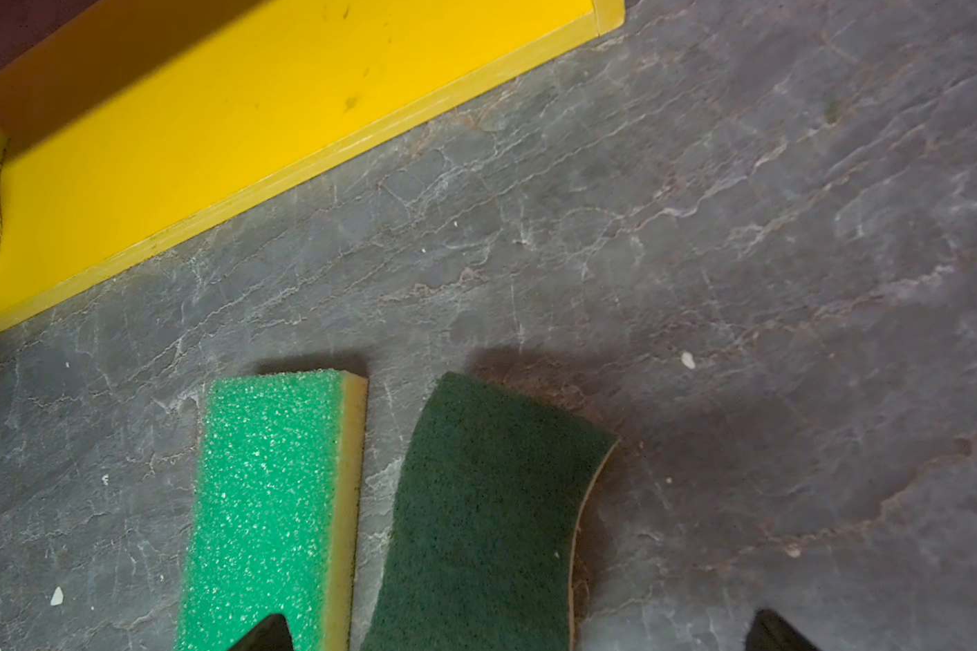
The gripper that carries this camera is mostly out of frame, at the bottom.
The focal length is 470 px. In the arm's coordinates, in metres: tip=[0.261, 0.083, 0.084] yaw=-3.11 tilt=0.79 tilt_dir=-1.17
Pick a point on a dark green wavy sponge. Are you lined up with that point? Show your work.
Dark green wavy sponge: pixel (480, 564)
Going straight down, the gripper lands at: (565, 597)
Offset right in the picture ≈ -0.026 m
Offset up in the picture ≈ 0.009 m
Picture right, in the arm's axes = (cos(yaw), sin(yaw)) = (cos(-3.11), sin(-3.11)) = (-1.000, -0.032)
Picture up, in the arm's axes = (-sin(yaw), cos(yaw)) = (0.032, -1.000)
Move = offset right × picture right + offset up × picture up = -0.026 × (-1.000, -0.032) + 0.009 × (0.032, -1.000) = (0.026, -0.008) m
New position = tip + move = (0.261, 0.083) + (0.026, -0.008) = (0.287, 0.075) m
Length of the move = √(0.026² + (-0.008)²) = 0.027 m
Lined up (within 0.02 m)? 0.027 ≥ 0.02, so no
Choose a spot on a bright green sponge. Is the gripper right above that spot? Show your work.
Bright green sponge: pixel (272, 522)
Going straight down, the gripper lands at: (565, 597)
Offset right in the picture ≈ -0.115 m
Offset up in the picture ≈ 0.021 m
Picture right, in the arm's axes = (cos(yaw), sin(yaw)) = (cos(-3.11), sin(-3.11)) = (-1.000, -0.032)
Picture up, in the arm's axes = (-sin(yaw), cos(yaw)) = (0.032, -1.000)
Move = offset right × picture right + offset up × picture up = -0.115 × (-1.000, -0.032) + 0.021 × (0.032, -1.000) = (0.116, -0.017) m
New position = tip + move = (0.261, 0.083) + (0.116, -0.017) = (0.377, 0.066) m
Length of the move = √(0.116² + (-0.017)²) = 0.117 m
Lined up (within 0.02 m)? 0.117 ≥ 0.02, so no
